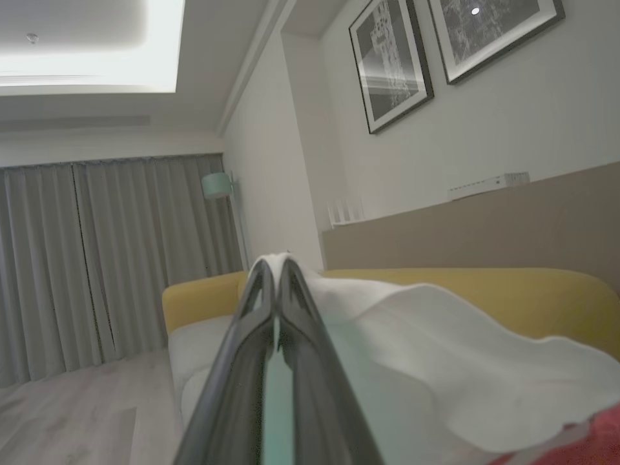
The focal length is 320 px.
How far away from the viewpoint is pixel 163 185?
130.78 inches

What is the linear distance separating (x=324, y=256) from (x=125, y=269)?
2.298m

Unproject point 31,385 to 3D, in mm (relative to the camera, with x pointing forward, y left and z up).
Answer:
(2370, 2420, -1338)

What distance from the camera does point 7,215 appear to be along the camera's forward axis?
2.617m

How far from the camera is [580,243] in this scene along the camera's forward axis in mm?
788

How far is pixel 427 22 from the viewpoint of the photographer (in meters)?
1.377

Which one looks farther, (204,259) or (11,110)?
(204,259)

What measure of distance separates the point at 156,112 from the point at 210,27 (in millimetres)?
1217

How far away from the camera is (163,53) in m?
2.249

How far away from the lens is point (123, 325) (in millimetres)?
2955

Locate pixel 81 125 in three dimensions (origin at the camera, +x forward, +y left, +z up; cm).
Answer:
(285.6, 222.3, 105.4)

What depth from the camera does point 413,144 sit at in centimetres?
153.5

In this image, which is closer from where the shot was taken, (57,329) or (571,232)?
(571,232)

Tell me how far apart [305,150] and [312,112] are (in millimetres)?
254

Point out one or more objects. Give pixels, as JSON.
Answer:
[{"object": "garment", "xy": [444, 361]}]

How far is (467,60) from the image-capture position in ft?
4.011

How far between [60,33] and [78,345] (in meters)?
2.630

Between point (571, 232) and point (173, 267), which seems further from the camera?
point (173, 267)
